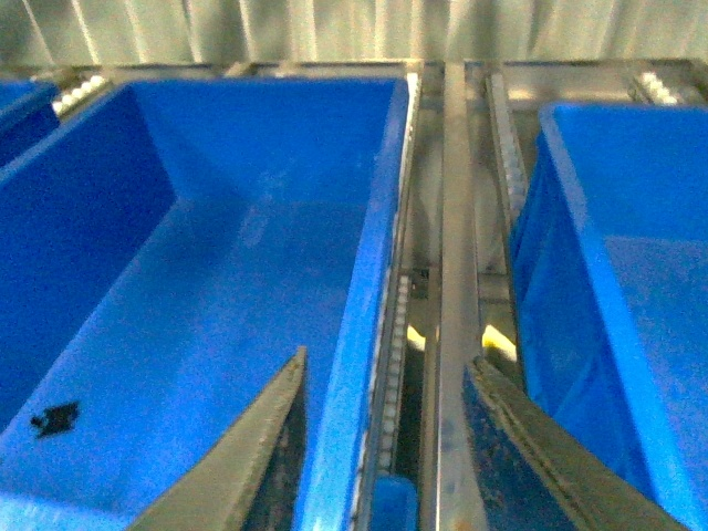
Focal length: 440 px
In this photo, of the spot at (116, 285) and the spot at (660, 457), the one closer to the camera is the spot at (660, 457).
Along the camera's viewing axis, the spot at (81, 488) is 0.361 m out.
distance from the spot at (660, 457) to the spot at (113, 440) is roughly 0.409 m
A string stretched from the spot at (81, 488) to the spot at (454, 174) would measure 0.569 m.
